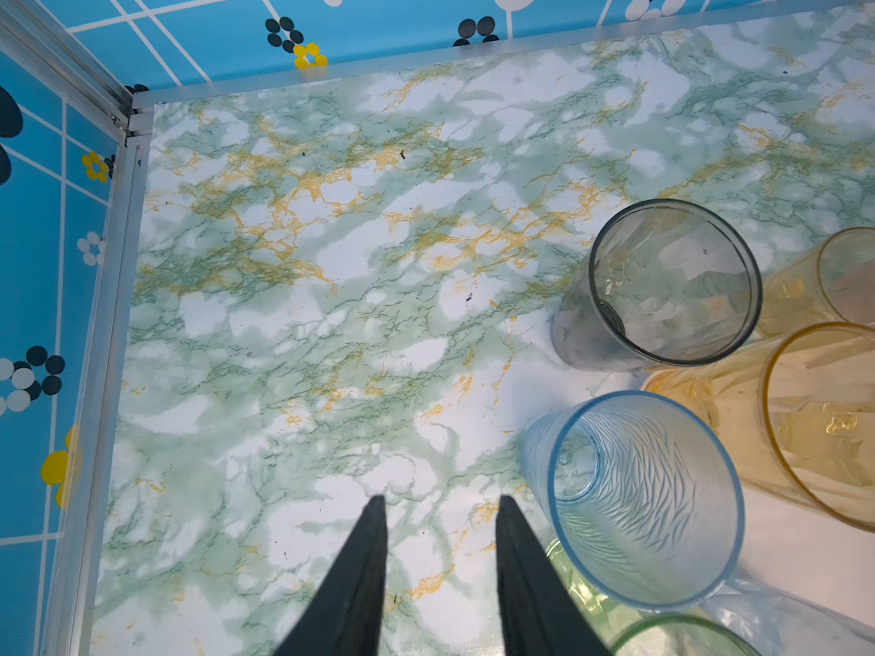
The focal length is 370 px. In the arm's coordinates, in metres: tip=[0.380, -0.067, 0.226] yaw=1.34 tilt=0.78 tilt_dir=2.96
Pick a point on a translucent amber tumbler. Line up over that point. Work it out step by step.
Translucent amber tumbler: at (851, 449)
Going straight down, the gripper lands at: (447, 457)
Gap right in the image ≈ 0.215 m
Gap up in the image ≈ 0.009 m
Image right, in the arm's axes = (cos(yaw), sin(yaw)) = (cos(1.34), sin(1.34)) = (0.229, 0.973)
Image up, in the arm's axes = (-sin(yaw), cos(yaw)) = (-0.973, 0.229)
Move = gap right * image right + gap up * image up = 0.215 * (0.229, 0.973) + 0.009 * (-0.973, 0.229) = (0.040, 0.211) m
Goal = tip + move = (0.380, -0.067) + (0.040, 0.211) = (0.420, 0.144) m
Distance to move = sqrt(0.040^2 + 0.211^2) = 0.215 m
Lined up to begin with (within 0.02 m)? 0.215 >= 0.02, so no
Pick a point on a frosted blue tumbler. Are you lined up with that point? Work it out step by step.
Frosted blue tumbler: at (629, 468)
Going straight down, the gripper lands at: (447, 457)
Gap right in the image ≈ 0.124 m
Gap up in the image ≈ -0.004 m
Image right, in the arm's axes = (cos(yaw), sin(yaw)) = (cos(1.34), sin(1.34)) = (0.229, 0.973)
Image up, in the arm's axes = (-sin(yaw), cos(yaw)) = (-0.973, 0.229)
Move = gap right * image right + gap up * image up = 0.124 * (0.229, 0.973) + (-0.004) * (-0.973, 0.229) = (0.032, 0.120) m
Goal = tip + move = (0.380, -0.067) + (0.032, 0.120) = (0.412, 0.053) m
Distance to move = sqrt(0.032^2 + 0.120^2) = 0.124 m
Lined up (within 0.02 m)? 0.124 >= 0.02, so no
